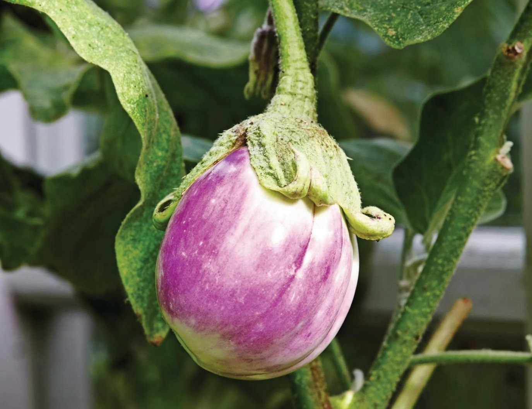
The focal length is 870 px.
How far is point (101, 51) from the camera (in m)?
0.428
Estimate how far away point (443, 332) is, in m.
0.546
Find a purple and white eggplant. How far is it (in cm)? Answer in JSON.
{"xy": [254, 273], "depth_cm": 37.4}
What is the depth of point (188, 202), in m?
0.394
